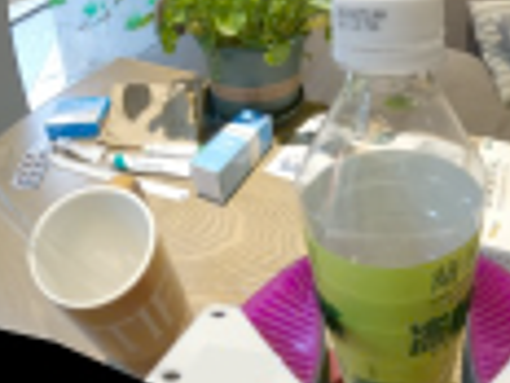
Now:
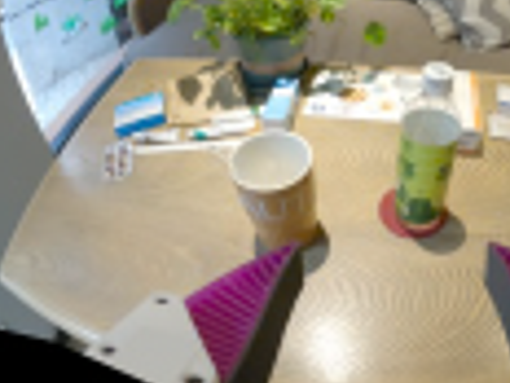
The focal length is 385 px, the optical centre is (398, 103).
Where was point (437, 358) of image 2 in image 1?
out of view
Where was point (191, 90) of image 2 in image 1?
[138, 102]
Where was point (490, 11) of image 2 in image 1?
out of view
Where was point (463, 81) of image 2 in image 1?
out of view
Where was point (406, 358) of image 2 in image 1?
out of view
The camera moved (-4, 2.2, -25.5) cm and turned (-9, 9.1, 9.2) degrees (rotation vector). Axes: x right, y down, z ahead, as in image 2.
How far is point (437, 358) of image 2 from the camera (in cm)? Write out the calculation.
Same point in image 1: out of view, so can't triangulate
Depth: about 33.3 cm
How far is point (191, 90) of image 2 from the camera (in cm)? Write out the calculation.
Same point in image 1: (138, 102)
Lens distortion: too large to triangulate
Depth: about 62.2 cm
